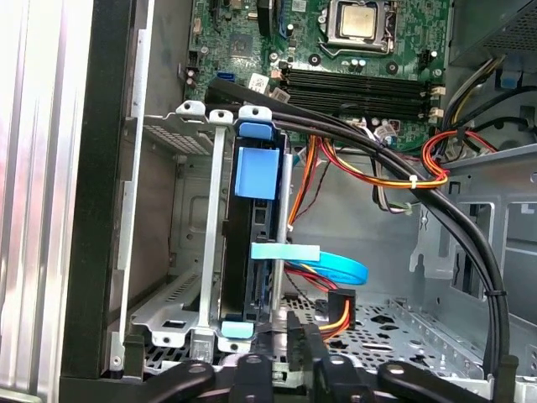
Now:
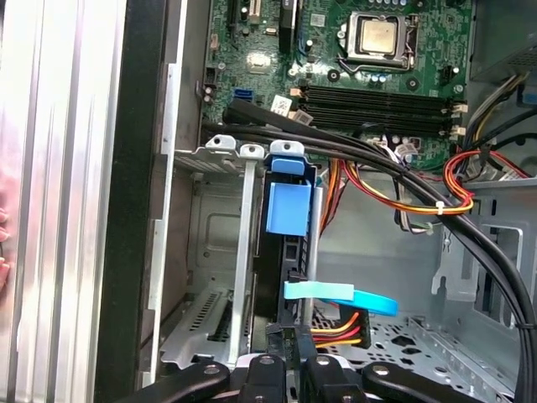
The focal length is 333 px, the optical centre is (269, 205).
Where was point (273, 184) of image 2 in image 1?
[241, 148]
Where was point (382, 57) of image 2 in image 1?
[361, 41]
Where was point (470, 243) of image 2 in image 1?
[443, 216]
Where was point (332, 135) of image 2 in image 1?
[309, 113]
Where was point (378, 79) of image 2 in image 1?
[358, 63]
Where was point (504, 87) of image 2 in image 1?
[482, 70]
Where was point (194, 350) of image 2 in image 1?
[167, 317]
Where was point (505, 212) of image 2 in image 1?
[479, 188]
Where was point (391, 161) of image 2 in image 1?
[367, 138]
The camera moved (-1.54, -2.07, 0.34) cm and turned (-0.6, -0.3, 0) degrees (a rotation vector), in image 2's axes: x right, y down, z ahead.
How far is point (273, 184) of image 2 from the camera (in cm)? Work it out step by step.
Match in image 1: (241, 148)
Lens distortion: small
Corrected for the turn = (241, 148) rotated by (0.6, 0.3, 0) degrees = (243, 144)
Shift in y = 144 − 184 = -40 px
Pixels from centre = 144 − 205 = -61 px
Depth = (focal length × move down − pixels from centre × move ahead) ÷ shift = (333 × (-2.07) − (-61) × 0.34) ÷ (-40) = (-689.31 − (-20.74)) ÷ (-40) = -668.57 ÷ (-40) = 16.7 cm
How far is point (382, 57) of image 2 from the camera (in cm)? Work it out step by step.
Match in image 1: (361, 41)
Lens distortion: small
Corrected for the turn = (361, 41) rotated by (0.6, 0.3, 0) degrees = (363, 36)
Shift in y = 36 − 57 = -21 px
Pixels from centre = 36 − 205 = -169 px
Depth = (focal length × move down − pixels from centre × move ahead) ÷ shift = (333 × (-2.07) − (-169) × 0.34) ÷ (-21) = (-689.31 − (-57.46)) ÷ (-21) = -631.85 ÷ (-21) = 30.1 cm
